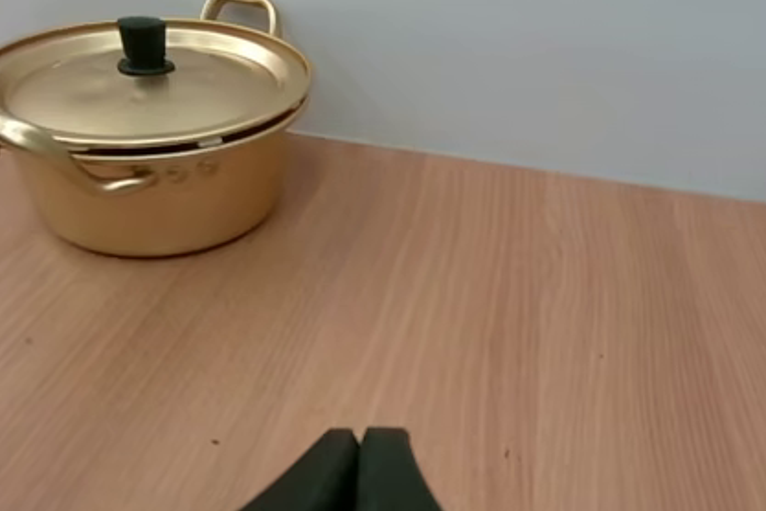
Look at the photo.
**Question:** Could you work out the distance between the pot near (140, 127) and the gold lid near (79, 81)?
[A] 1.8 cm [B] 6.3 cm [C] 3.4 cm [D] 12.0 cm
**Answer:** [B] 6.3 cm

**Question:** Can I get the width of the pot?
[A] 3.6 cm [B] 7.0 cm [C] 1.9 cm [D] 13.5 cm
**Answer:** [D] 13.5 cm

